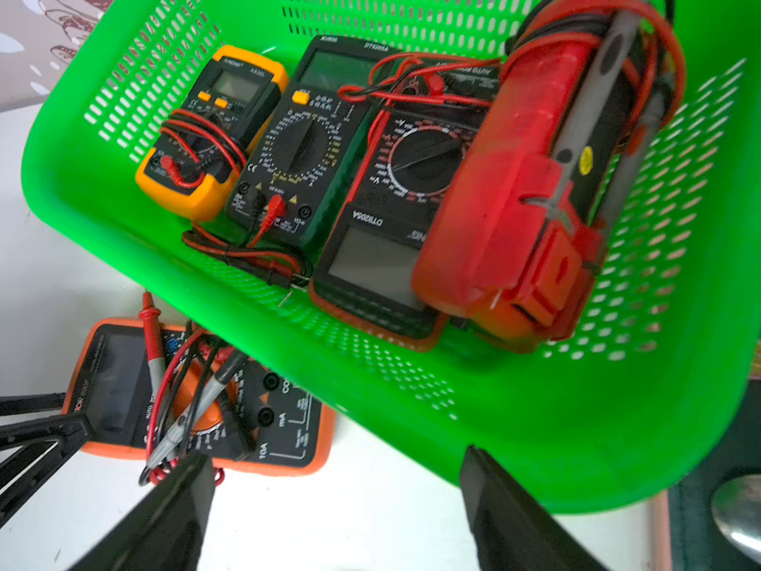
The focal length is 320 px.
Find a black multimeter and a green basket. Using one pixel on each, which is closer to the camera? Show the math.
Black multimeter: at (302, 157), depth ≈ 23.7 cm
Green basket: at (600, 415), depth ≈ 11.1 cm
Compare the depths: 11.1 < 23.7
Closer: green basket
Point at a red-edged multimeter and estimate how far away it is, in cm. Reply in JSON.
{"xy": [290, 423], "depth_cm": 18.4}
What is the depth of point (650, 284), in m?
0.128
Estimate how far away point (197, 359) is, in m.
0.201
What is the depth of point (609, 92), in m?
0.134
